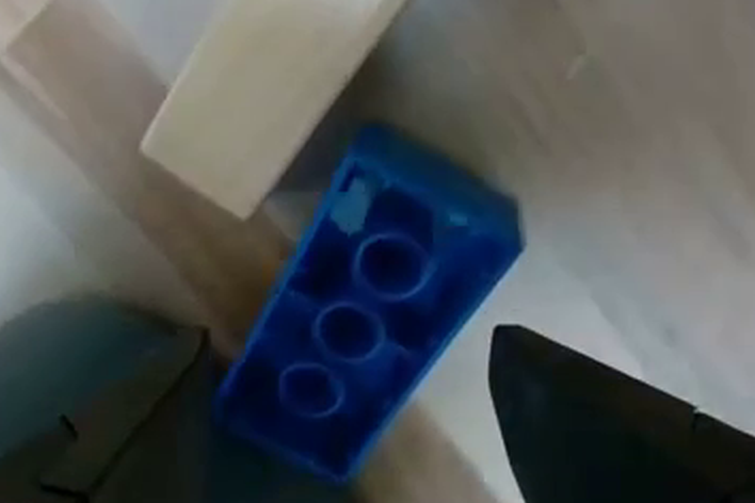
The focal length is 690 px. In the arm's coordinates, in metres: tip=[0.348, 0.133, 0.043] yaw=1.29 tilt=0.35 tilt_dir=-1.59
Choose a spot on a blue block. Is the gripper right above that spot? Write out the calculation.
Blue block: pixel (370, 303)
Going straight down, the gripper lands at: (371, 314)
Error right in the image ≈ -0.001 m
Error up in the image ≈ 0.002 m
Image right, in the arm's axes = (cos(yaw), sin(yaw)) = (cos(1.29), sin(1.29)) = (0.277, 0.961)
Image up, in the arm's axes = (-sin(yaw), cos(yaw)) = (-0.961, 0.277)
Move = error right × image right + error up × image up = -0.001 × (0.277, 0.961) + 0.002 × (-0.961, 0.277) = (-0.002, 0.000) m
Target = tip + move = (0.348, 0.133) + (-0.002, 0.000) = (0.346, 0.133) m
Length of the move = √((-0.002)² + 0.000²) = 0.002 m
Lined up (within 0.02 m)? 0.002 < 0.02, so yes
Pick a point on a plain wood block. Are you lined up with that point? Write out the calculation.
Plain wood block: pixel (312, 15)
Going straight down, the gripper lands at: (371, 314)
Error right in the image ≈ -0.013 m
Error up in the image ≈ 0.050 m
Image right, in the arm's axes = (cos(yaw), sin(yaw)) = (cos(1.29), sin(1.29)) = (0.277, 0.961)
Image up, in the arm's axes = (-sin(yaw), cos(yaw)) = (-0.961, 0.277)
Move = error right × image right + error up × image up = -0.013 × (0.277, 0.961) + 0.050 × (-0.961, 0.277) = (-0.052, 0.001) m
Target = tip + move = (0.348, 0.133) + (-0.052, 0.001) = (0.296, 0.134) m
Length of the move = √((-0.052)² + 0.001²) = 0.052 m
Lined up (within 0.02 m)? 0.052 ≥ 0.02, so no
